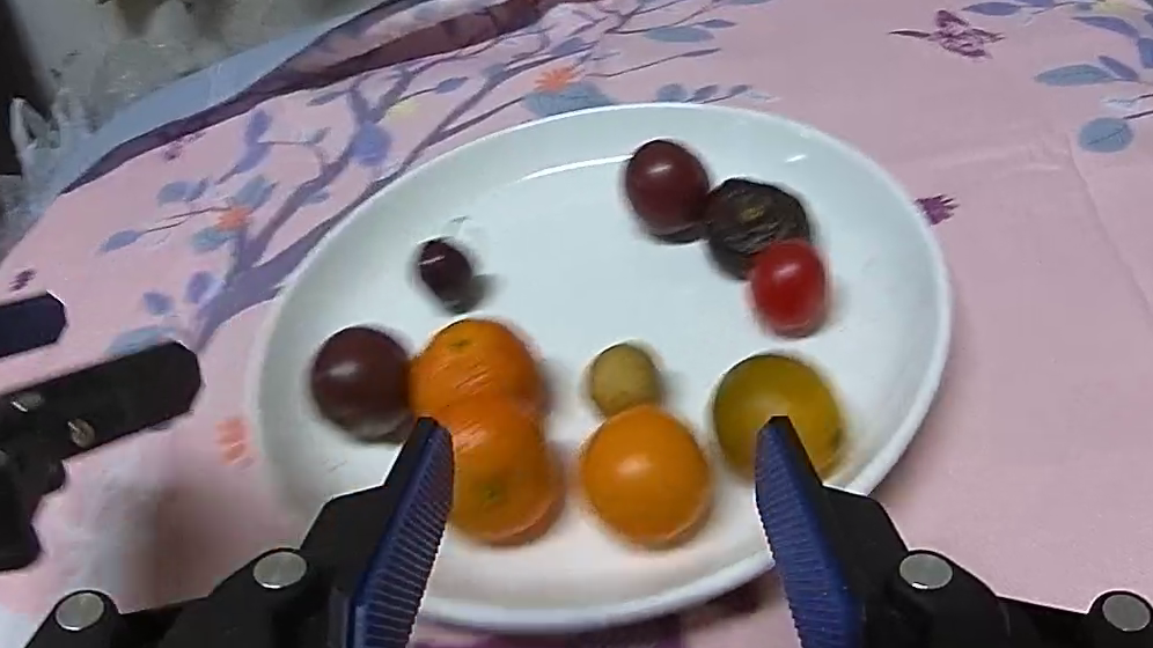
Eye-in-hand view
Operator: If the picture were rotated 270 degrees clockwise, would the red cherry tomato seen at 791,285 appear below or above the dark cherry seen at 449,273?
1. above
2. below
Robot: 1.
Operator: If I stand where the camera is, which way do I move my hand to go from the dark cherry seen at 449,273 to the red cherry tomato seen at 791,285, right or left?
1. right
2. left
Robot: 1.
